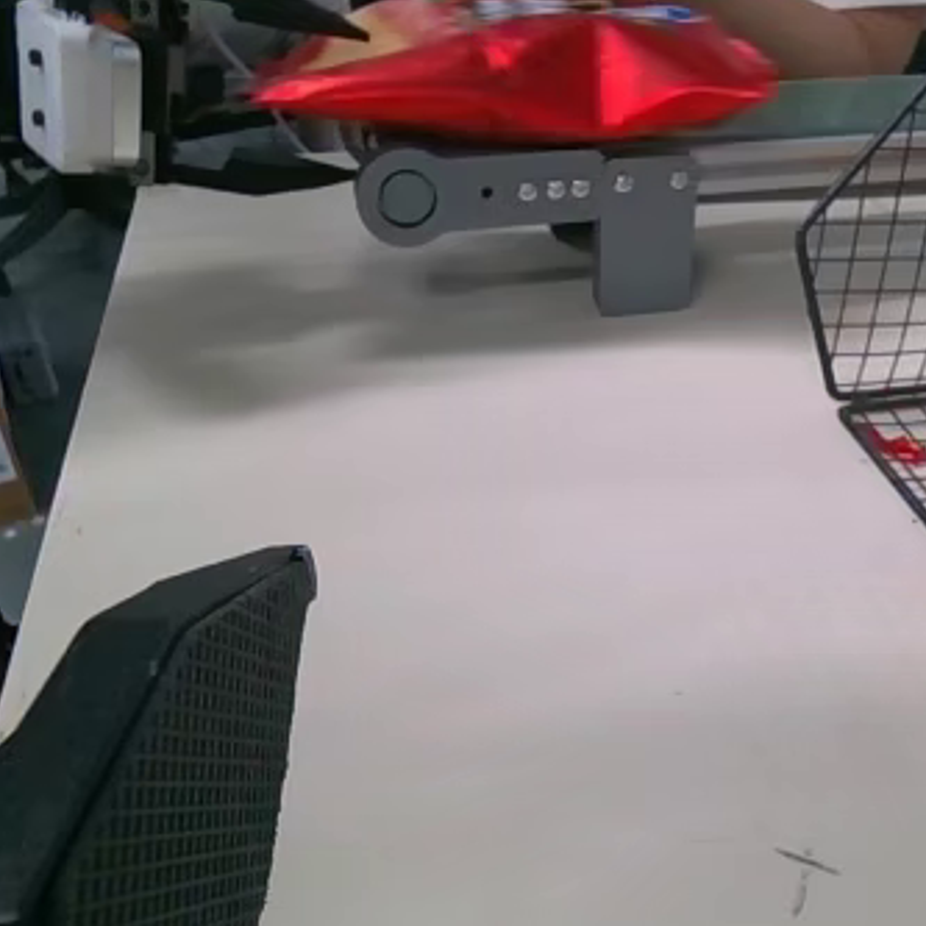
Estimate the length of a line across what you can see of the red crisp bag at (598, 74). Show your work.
True size: about 19.4 cm
Endpoints: (304, 45), (768, 92)
Apparent size = sqrt((768 - 304)^2 + (92 - 45)^2) = 466 px
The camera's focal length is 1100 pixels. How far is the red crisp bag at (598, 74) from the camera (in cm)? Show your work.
Distance = focal length * true size / apparent size = 1100 * 19.4 / 466 = 45.8 cm
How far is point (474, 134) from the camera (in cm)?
44.6
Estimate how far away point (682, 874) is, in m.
0.246
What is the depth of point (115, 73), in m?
0.376
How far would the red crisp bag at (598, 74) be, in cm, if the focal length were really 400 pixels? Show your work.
Distance = focal length * true size / apparent size = 400 * 19.4 / 466 = 16.7 cm
